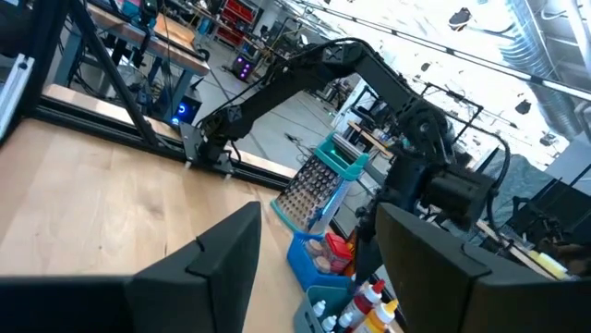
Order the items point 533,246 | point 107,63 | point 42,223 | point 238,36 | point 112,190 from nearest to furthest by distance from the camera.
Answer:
1. point 42,223
2. point 112,190
3. point 107,63
4. point 533,246
5. point 238,36

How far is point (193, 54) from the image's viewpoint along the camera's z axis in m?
1.852

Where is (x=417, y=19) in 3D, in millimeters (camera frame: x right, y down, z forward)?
(1884, -2201, 4546)

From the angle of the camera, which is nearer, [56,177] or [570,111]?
[56,177]

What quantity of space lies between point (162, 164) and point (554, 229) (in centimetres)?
386.3

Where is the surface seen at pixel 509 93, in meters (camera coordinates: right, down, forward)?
(2.950, -0.966, 4.080)

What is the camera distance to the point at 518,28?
11.395 ft

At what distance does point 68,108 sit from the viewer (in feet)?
1.990

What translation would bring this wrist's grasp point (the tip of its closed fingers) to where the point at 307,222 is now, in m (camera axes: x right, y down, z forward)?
(0.022, 0.120, 0.611)

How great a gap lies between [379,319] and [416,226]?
0.450 m

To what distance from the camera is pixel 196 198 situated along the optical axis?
2.029ft

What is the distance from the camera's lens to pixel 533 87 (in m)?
3.924

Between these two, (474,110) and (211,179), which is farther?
(474,110)

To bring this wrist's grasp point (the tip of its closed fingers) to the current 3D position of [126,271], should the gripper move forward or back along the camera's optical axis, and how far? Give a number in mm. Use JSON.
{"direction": "forward", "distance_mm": 283}

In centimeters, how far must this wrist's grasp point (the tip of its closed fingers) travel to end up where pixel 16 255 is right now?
40.1

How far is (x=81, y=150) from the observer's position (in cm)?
54.5

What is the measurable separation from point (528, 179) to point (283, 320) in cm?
436.4

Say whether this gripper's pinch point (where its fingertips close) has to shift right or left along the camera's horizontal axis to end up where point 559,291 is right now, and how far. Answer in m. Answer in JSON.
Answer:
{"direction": "right", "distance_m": 0.027}

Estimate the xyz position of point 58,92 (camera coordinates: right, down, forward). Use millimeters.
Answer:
(-525, -161, 662)

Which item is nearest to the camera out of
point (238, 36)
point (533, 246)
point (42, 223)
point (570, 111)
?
point (42, 223)

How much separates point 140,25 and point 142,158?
4.551ft

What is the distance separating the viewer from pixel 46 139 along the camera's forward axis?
51.7 cm

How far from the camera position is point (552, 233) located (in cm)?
303.7

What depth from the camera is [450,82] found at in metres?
4.518

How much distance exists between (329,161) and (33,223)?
53.2 centimetres

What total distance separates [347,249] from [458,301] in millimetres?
565

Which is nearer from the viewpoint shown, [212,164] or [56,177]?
[56,177]
